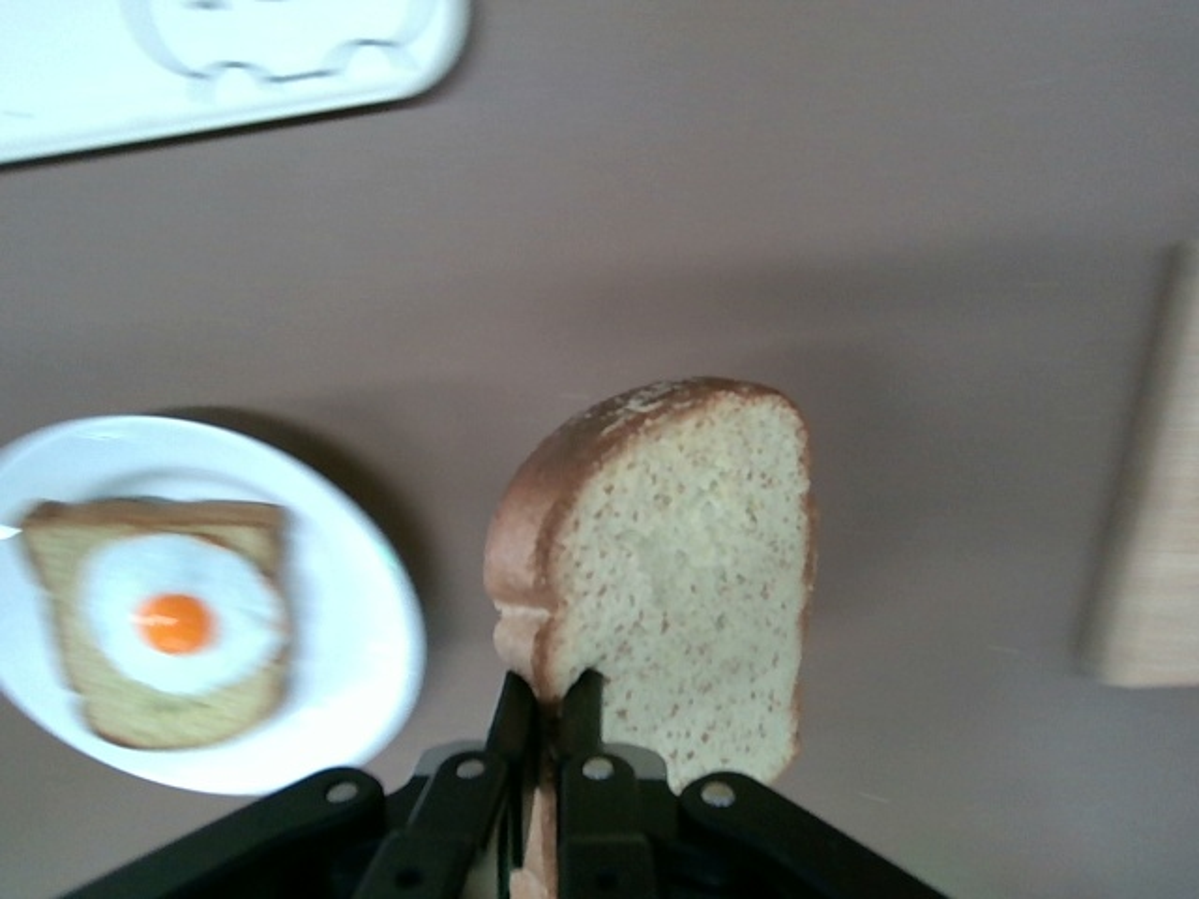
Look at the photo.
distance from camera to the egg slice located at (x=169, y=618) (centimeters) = 34.8
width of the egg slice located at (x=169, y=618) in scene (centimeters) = 9.5
